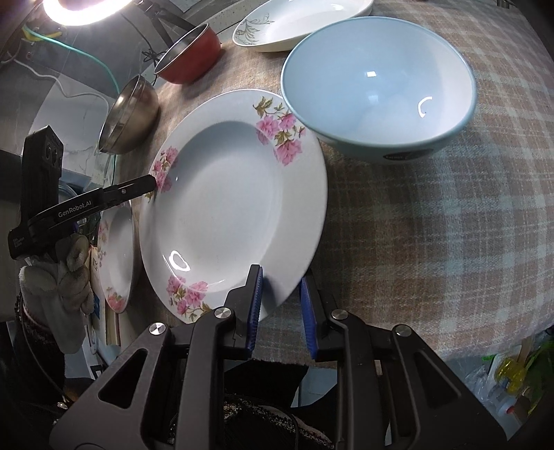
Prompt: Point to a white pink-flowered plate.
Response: x=229, y=200

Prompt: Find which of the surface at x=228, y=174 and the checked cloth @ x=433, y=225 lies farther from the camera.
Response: The surface at x=228, y=174.

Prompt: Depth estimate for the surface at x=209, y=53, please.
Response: Approx. 215 mm.

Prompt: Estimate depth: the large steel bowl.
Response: Approx. 221 mm.

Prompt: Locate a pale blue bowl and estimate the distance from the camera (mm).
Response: x=377, y=79, 111 mm

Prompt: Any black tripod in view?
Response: No.

